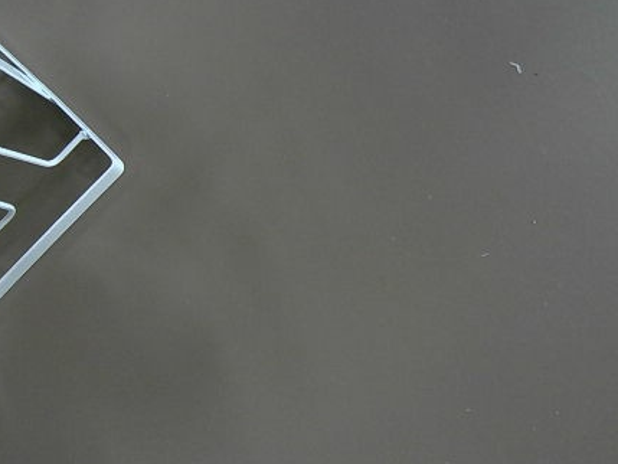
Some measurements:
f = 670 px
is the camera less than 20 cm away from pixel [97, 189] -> no
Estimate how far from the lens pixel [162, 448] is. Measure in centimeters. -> The range from the camera to pixel [162, 448] is 37.3 cm.
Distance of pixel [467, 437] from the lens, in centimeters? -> The camera is separated from pixel [467, 437] by 35.5 cm.
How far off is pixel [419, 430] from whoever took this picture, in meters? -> The range from the camera to pixel [419, 430] is 0.358 m.
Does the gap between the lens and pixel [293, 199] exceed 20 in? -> no
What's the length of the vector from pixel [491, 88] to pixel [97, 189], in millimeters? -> The actual distance between pixel [491, 88] and pixel [97, 189] is close to 231 mm.
